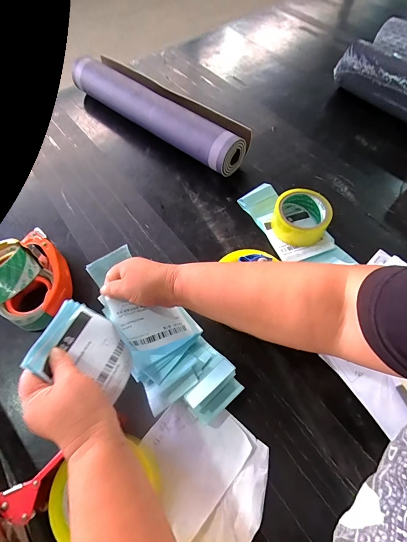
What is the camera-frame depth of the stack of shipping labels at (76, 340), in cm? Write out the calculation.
Opposite edges: (43, 331), (128, 381)
Real span across the view: about 12.1 cm
Apparent span = sqrt((128 - 43)^2 + (381 - 331)^2) = 99 px
Focal length: about 290 px
Depth = focal length * real span / apparent span = 290 * 12.1 / 99 = 35.4 cm
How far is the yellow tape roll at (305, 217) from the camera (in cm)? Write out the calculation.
Opposite edges: (271, 217), (332, 217)
Real span across the view: about 11.1 cm
Apparent span = 332 - 271 = 61 px
Depth = focal length * real span / apparent span = 290 * 11.1 / 61 = 52.8 cm
